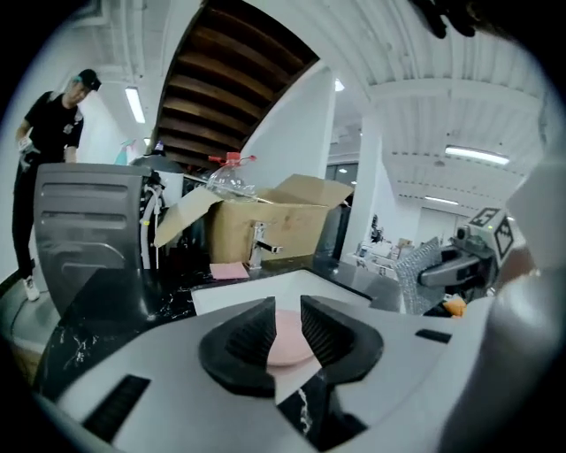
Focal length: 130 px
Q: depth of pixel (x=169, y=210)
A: 0.536 m
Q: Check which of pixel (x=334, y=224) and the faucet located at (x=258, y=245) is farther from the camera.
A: pixel (x=334, y=224)
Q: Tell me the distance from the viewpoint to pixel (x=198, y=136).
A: 1.416 m
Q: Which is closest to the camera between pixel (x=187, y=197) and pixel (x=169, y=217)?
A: pixel (x=169, y=217)
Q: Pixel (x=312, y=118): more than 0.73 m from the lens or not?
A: yes
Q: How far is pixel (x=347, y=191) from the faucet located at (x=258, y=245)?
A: 0.665 m
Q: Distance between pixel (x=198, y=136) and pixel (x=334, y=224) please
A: 2.116 m
